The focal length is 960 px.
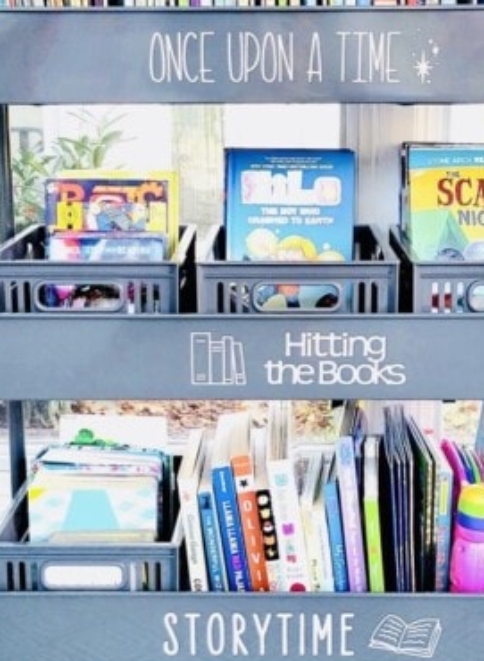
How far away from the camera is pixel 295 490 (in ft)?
4.30

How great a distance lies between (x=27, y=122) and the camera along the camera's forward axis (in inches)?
66.6

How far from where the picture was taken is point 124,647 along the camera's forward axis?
1330mm

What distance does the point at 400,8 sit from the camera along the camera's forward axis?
1.10 m

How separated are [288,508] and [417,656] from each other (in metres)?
0.26

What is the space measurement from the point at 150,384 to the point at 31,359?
0.15 m

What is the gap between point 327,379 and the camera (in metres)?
1.21

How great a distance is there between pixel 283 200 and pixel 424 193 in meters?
0.19

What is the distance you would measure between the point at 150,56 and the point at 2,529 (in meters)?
0.69

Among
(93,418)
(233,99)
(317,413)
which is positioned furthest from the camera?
(317,413)

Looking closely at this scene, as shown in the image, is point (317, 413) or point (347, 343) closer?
point (347, 343)

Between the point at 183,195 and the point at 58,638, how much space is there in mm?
756

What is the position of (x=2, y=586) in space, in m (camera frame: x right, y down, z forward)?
(-0.32, 0.34, 1.34)

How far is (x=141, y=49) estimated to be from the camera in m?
1.13

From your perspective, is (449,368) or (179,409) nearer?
(449,368)

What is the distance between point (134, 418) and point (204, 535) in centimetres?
25

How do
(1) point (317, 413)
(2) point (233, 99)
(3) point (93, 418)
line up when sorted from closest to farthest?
1. (2) point (233, 99)
2. (3) point (93, 418)
3. (1) point (317, 413)

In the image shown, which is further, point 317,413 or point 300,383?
point 317,413

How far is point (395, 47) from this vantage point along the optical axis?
111cm

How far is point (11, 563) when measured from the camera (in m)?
1.33

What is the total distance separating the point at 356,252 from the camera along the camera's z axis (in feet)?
4.72

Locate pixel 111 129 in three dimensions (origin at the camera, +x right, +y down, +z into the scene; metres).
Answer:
(-0.23, -0.36, 1.70)

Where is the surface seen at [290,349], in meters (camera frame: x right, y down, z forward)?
(0.06, 0.02, 1.20)
